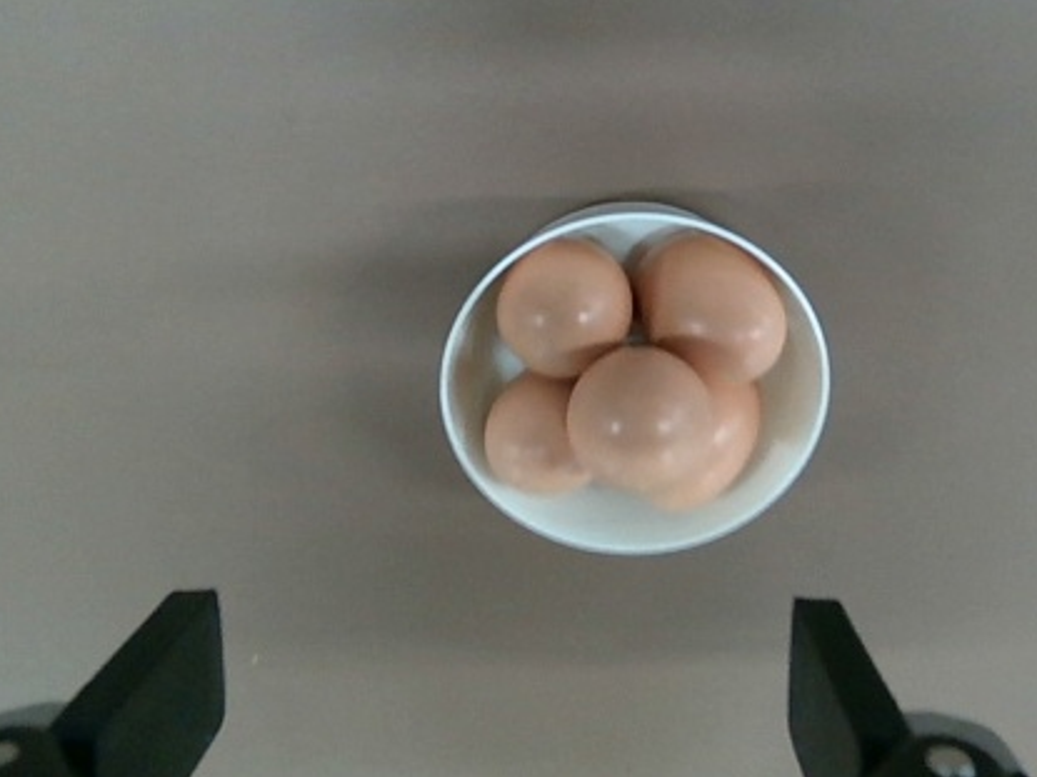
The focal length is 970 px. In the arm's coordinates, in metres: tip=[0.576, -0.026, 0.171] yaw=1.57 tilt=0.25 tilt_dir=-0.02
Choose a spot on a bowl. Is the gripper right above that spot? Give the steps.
Bowl: at (598, 518)
Spot straight below the gripper: (537, 317)
Gap right in the picture ≈ 0.018 m
Gap up in the picture ≈ -0.082 m
Picture right, in the arm's axes = (cos(yaw), sin(yaw)) = (cos(1.57), sin(1.57)) = (0.001, 1.000)
Picture up, in the arm's axes = (-sin(yaw), cos(yaw)) = (-1.000, 0.001)
Move = gap right × picture right + gap up × picture up = 0.018 × (0.001, 1.000) + (-0.082) × (-1.000, 0.001) = (0.082, 0.018) m
Target = tip + move = (0.576, -0.026) + (0.082, 0.018) = (0.658, -0.008) m
Length of the move = √(0.082² + 0.018²) = 0.084 m
Lined up (within 0.02 m)? 0.084 ≥ 0.02, so no
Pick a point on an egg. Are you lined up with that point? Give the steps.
Egg: at (563, 311)
Spot straight below the gripper: (537, 317)
Gap right in the picture ≈ 0.008 m
Gap up in the picture ≈ 0.002 m
Picture right, in the arm's axes = (cos(yaw), sin(yaw)) = (cos(1.57), sin(1.57)) = (0.001, 1.000)
Picture up, in the arm's axes = (-sin(yaw), cos(yaw)) = (-1.000, 0.001)
Move = gap right × picture right + gap up × picture up = 0.008 × (0.001, 1.000) + 0.002 × (-1.000, 0.001) = (-0.002, 0.008) m
Target = tip + move = (0.576, -0.026) + (-0.002, 0.008) = (0.574, -0.018) m
Length of the move = √((-0.002)² + 0.008²) = 0.008 m
Lined up (within 0.02 m)? 0.008 < 0.02, so yes
